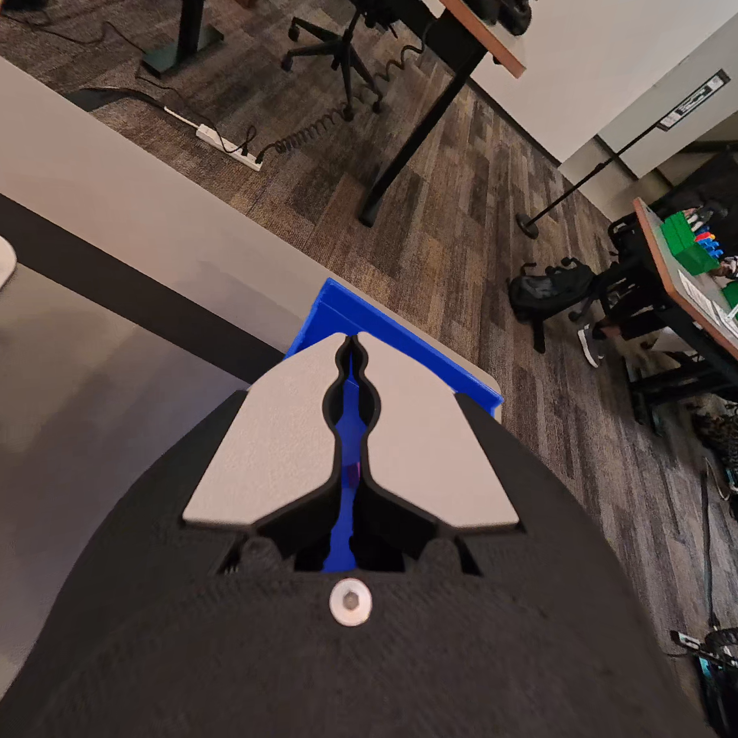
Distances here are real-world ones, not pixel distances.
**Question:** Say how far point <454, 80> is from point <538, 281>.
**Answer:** ~121.6 cm

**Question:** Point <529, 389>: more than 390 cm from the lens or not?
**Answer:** no

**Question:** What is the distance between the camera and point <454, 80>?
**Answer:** ~136.4 cm

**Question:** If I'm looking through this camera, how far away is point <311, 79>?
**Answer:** ~195.6 cm

